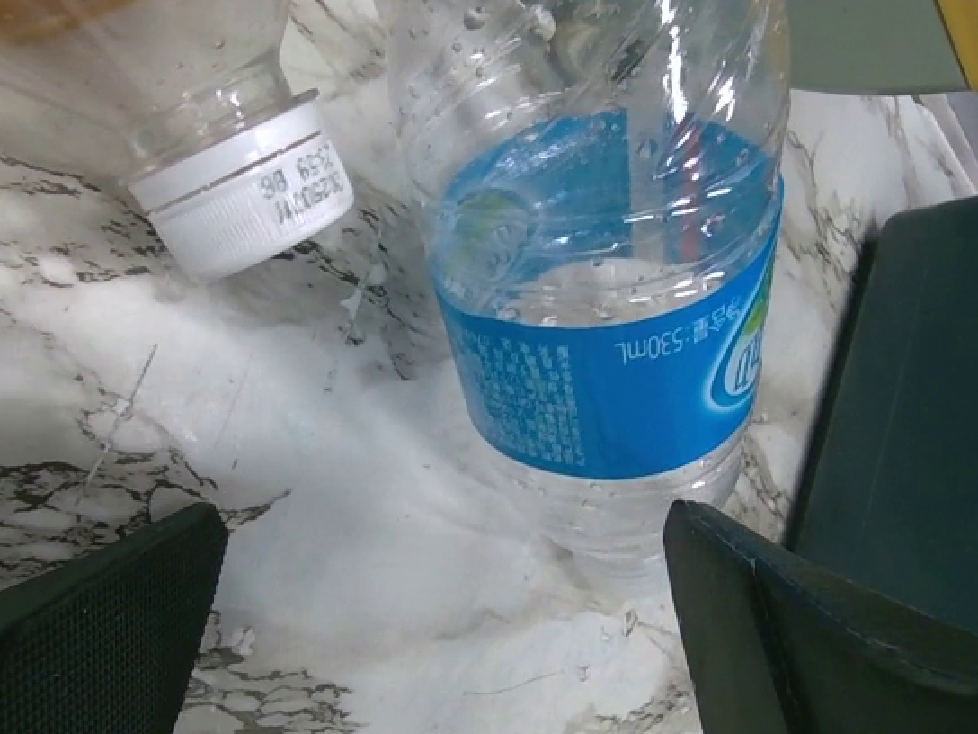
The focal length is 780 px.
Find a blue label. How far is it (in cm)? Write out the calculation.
Pixel: (606, 402)
Edge pixels: (574, 476), (619, 112)
Apparent span = sqrt((619 - 574)^2 + (476 - 112)^2) = 367 px
Real span: about 6.3 cm
Depth = focal length * real span / apparent span = 780 * 6.3 / 367 = 13.4 cm
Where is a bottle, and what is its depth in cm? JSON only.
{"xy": [590, 90], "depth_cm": 11.0}
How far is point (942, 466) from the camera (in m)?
0.28
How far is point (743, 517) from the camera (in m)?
0.29
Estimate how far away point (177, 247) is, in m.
0.11
